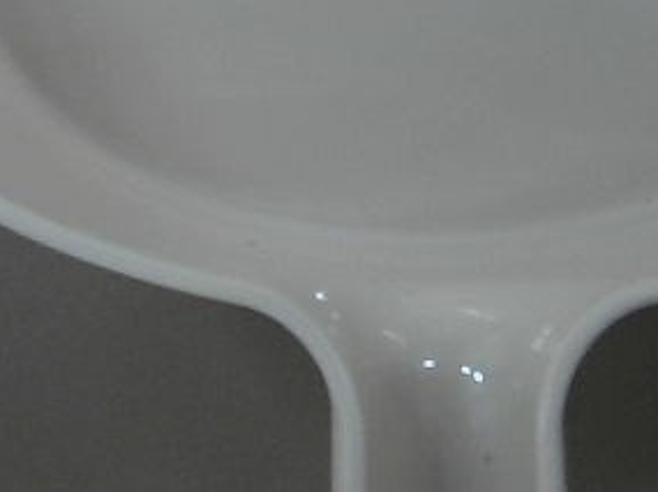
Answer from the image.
Which would the camera see as farther away: the spot at pixel (352, 137) or the spot at pixel (1, 490)? Reply in plain English.
Answer:
I'd go with the spot at pixel (1, 490).
Please give distance of the spot at pixel (118, 128) from the spot at pixel (107, 174). (in cm) Reply in plain English.
Answer:
My estimate is 1.8 cm.
What distance separates the spot at pixel (118, 128) from the camera (cm)? Reply in plain English.
Answer:
Maybe 20.2 cm.
